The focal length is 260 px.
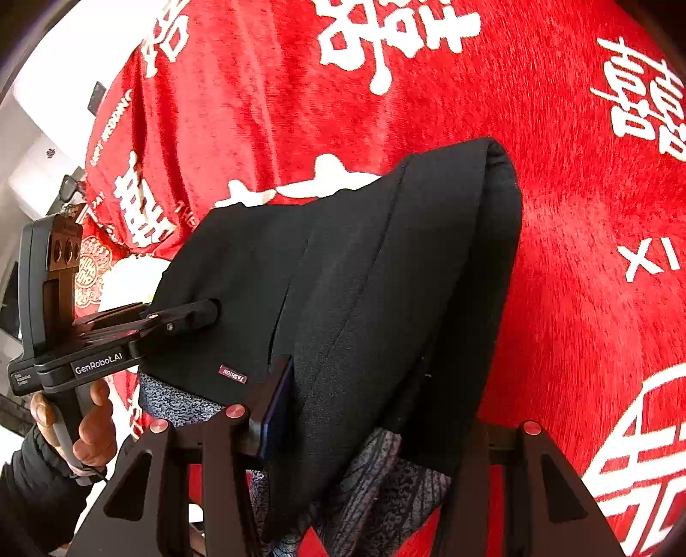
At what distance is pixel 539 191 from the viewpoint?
0.751 feet

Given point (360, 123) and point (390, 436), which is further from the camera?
point (360, 123)

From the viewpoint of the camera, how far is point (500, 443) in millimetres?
62

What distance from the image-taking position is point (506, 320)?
0.610 ft

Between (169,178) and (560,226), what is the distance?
68.6 centimetres

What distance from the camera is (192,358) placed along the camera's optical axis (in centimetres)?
16.8

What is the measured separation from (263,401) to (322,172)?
0.315m

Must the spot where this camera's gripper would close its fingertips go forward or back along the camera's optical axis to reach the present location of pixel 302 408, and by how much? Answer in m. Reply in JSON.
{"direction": "back", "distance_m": 0.046}

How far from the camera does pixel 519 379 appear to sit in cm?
15.7

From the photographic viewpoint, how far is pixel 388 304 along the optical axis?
0.256 feet

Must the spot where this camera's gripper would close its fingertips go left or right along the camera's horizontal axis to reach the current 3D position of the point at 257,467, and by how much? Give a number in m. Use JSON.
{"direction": "left", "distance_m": 0.027}

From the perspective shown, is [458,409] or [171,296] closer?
[458,409]

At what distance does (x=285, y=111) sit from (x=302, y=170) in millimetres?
88

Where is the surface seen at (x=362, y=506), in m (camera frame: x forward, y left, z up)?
(0.061, -0.005, -0.065)

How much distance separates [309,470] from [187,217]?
65.2 cm

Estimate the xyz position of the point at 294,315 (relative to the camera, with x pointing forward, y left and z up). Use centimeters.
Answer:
(14.8, 2.8, -1.4)

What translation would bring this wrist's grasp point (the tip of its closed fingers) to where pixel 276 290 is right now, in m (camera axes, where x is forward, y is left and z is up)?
(0.037, 0.045, 0.037)

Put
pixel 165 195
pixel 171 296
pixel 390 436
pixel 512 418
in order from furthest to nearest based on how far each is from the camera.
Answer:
pixel 165 195
pixel 171 296
pixel 512 418
pixel 390 436

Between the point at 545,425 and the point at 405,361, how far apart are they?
0.507ft

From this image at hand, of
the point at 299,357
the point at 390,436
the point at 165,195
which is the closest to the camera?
the point at 390,436

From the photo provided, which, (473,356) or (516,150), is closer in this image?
(473,356)

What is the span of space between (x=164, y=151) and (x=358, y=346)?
585mm

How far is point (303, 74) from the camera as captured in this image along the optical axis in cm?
23.5

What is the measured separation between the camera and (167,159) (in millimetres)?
419

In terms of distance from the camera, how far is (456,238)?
74 mm

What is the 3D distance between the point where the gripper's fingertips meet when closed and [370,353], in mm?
56

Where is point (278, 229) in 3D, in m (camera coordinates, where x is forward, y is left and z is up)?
(0.183, 0.047, 0.044)
